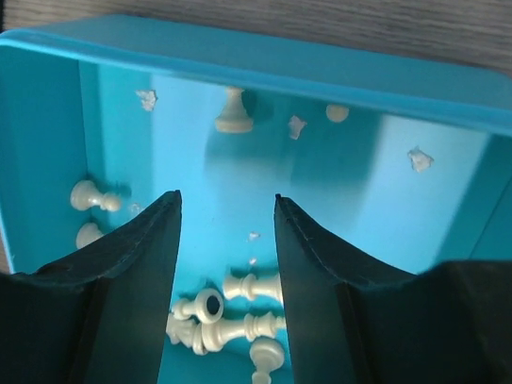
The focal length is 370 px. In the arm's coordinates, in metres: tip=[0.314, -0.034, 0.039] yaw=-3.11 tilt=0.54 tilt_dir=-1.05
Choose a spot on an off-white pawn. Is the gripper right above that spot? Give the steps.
Off-white pawn: pixel (247, 287)
Going straight down, the gripper lands at: (240, 177)
Error right in the image: about 0.006 m
Error up in the image: about -0.056 m
Image right, in the arm's axes = (cos(yaw), sin(yaw)) = (cos(-3.11), sin(-3.11)) = (-1.000, -0.032)
Image up, in the arm's axes = (-sin(yaw), cos(yaw)) = (0.032, -1.000)
Move = error right * image right + error up * image up = 0.006 * (-1.000, -0.032) + (-0.056) * (0.032, -1.000) = (-0.008, 0.056) m
Target = tip + move = (0.314, -0.034) + (-0.008, 0.056) = (0.306, 0.022) m
Distance to move = sqrt((-0.008)^2 + 0.056^2) = 0.057 m
Lined up (within 0.02 m)? 0.057 >= 0.02, so no
